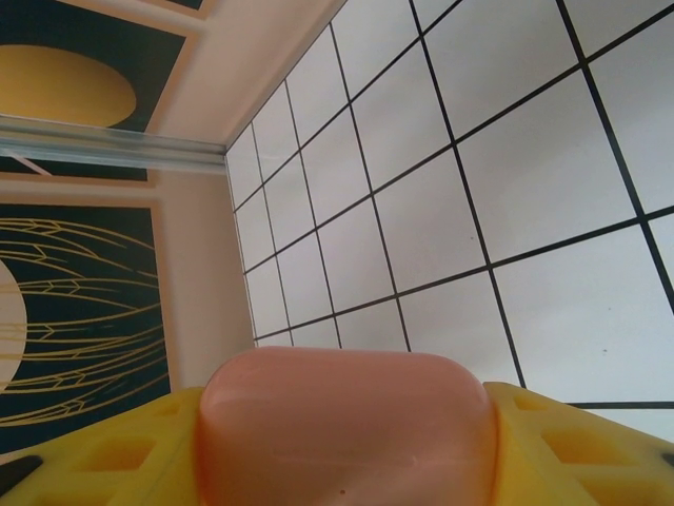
How much deeper does the spot at (358, 291) sit in the image than the spot at (541, 26)? I need it in centimeters. Return JSON.
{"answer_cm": 15.7}
Determine whether the spot at (352, 450) is positioned at a distance of less than 4 cm from the camera. Return JSON.
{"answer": false}
Any idea how far the spot at (492, 343) is from the spot at (370, 195)? I need it in centimeters. Return JSON.
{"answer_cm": 17.8}
Which sits closer to the camera, the spot at (106, 311) or the spot at (492, 343), in this frame? Return JSON.
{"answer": "spot at (492, 343)"}
how far between the spot at (541, 26) and the spot at (352, 450)
I need it in centimeters. Return JSON.
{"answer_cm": 29.8}
Tell me if the spot at (251, 19) is beyond 30 cm from the camera. Return JSON.
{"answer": true}
Checking: how far is the spot at (370, 195) from my camera right now? I need it in centimeters. Return JSON.
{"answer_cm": 40.5}
